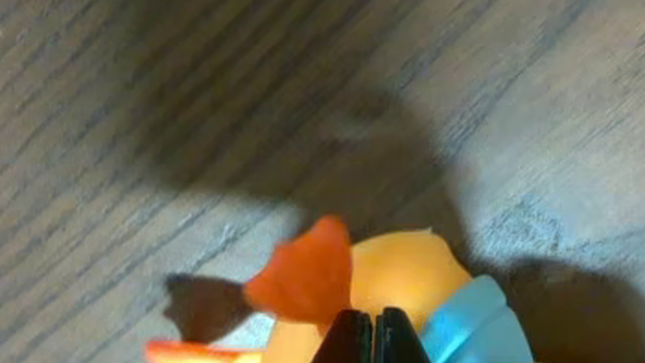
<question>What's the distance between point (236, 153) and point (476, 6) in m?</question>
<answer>Estimated: 0.057 meters.</answer>
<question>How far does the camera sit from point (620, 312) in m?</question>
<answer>It's roughly 0.130 meters from the lens.</answer>
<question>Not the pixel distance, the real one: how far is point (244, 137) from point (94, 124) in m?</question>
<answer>roughly 0.031 meters</answer>
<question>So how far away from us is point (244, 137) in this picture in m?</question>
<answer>0.124 meters, roughly.</answer>
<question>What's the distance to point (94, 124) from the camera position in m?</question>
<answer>0.126 meters or so.</answer>
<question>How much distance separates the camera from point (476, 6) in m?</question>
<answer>It's about 0.114 meters away.</answer>
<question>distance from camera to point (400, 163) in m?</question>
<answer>It's 0.124 meters away.</answer>
